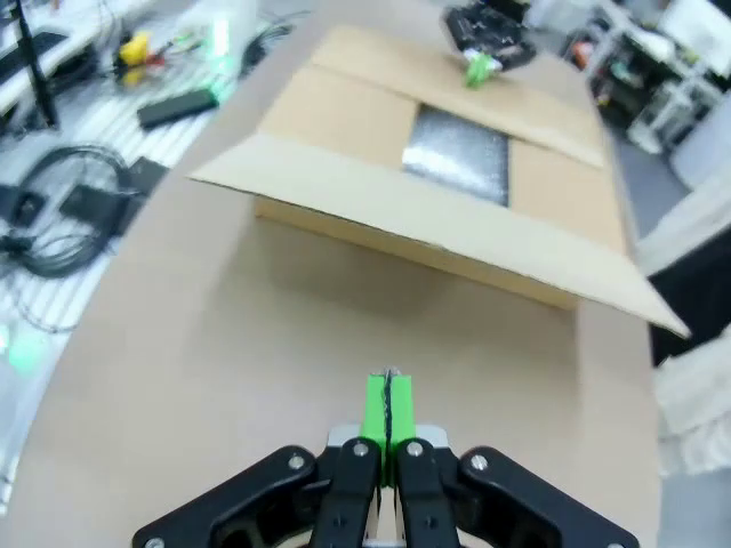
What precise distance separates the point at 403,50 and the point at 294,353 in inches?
14.07

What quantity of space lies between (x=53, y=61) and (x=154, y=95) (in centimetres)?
28.6

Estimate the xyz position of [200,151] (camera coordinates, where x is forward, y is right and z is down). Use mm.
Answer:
(426, -187, -149)

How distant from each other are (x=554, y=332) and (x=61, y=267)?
62.3cm

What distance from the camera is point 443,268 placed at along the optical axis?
0.405 m

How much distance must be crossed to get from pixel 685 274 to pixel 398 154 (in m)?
0.550

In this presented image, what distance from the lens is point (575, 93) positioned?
2.340ft

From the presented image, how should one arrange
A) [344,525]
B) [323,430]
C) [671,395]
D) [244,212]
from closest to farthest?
[344,525], [323,430], [244,212], [671,395]

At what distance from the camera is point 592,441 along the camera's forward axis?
34.4 centimetres

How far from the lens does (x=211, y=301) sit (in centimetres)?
34.3

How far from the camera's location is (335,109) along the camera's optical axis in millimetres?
346

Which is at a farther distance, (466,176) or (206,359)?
(466,176)

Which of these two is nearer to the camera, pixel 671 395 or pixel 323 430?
pixel 323 430

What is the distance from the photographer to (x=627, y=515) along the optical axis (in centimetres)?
30.7

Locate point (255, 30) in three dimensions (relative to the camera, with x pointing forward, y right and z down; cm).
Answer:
(74.8, -23.8, -54.1)

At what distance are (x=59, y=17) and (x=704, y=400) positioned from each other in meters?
1.627

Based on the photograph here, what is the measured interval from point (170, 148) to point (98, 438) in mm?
506

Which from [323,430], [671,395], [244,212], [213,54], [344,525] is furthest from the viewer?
[213,54]

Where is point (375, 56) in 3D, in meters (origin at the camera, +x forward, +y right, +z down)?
(0.408, 0.009, -0.249)

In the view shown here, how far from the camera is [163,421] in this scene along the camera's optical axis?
0.284m

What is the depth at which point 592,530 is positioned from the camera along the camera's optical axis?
0.070 meters

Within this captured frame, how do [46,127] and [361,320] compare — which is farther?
[46,127]

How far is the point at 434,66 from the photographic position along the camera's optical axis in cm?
42.3
